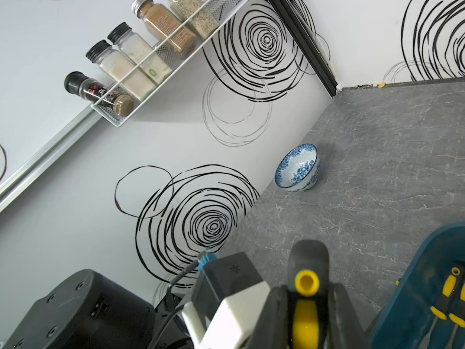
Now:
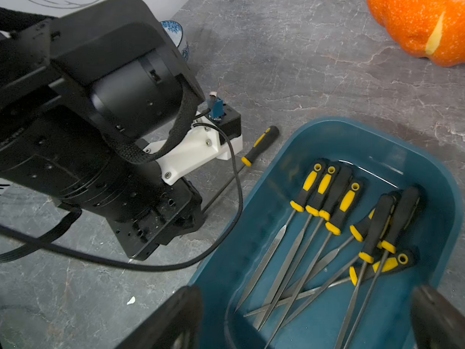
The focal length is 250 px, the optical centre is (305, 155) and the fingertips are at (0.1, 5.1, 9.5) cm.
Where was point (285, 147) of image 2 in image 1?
[419, 253]
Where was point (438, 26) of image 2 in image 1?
out of view
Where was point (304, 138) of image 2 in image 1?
[437, 242]
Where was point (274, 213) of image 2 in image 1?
[415, 318]
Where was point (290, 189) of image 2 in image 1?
[428, 293]
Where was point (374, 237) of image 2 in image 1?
out of view
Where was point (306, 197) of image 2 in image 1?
[448, 303]
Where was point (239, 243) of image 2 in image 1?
[384, 348]
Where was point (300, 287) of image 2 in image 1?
out of view
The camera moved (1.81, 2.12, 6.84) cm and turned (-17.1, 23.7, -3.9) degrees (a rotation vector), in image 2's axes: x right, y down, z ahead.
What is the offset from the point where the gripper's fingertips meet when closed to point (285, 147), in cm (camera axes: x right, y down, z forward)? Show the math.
Match in image 1: (419, 253)
Lens distortion: small, but non-square pixels can throw off triangulation
Estimated depth ~ 25.2 cm
Right of the camera = (x - centre x) * depth / focal length = (285 - 305) * 25.2 / 250 = -2.0 cm
Down from the camera = (y - centre y) * depth / focal length = (147 - 155) * 25.2 / 250 = -0.8 cm
Offset = (right, down, depth) - fingertips = (-2.0, -0.8, 25.2) - (0.1, 5.1, 9.5) = (-2.1, -5.9, 15.7) cm
Between the fingers? no
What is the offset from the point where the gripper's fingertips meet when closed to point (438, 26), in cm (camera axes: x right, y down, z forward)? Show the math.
Match in image 1: out of view, so can't triangulate
Estimated depth ~ 25.3 cm
Right of the camera ~ 13.5 cm
Down from the camera ~ -12.2 cm
Offset = (right, down, depth) - fingertips = (13.5, -12.2, 25.3) - (0.1, 5.1, 9.5) = (13.4, -17.3, 15.8) cm
Between the fingers? no
